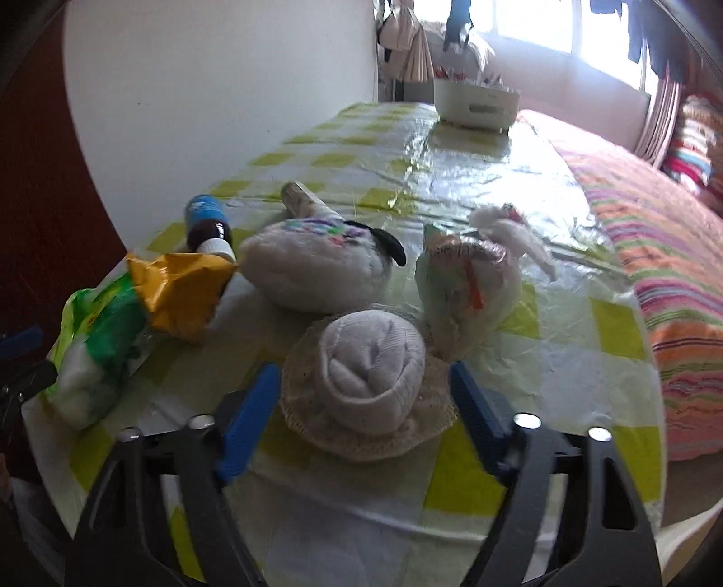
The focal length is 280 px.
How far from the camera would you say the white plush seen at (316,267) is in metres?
Estimated at 0.142m.
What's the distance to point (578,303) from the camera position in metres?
The depth is 0.172m.
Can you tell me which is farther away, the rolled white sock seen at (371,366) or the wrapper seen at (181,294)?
The wrapper is further away.
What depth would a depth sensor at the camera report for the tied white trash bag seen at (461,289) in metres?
Maybe 0.136m.
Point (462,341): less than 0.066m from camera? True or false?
false
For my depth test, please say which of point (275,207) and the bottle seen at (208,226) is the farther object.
Point (275,207) is farther.
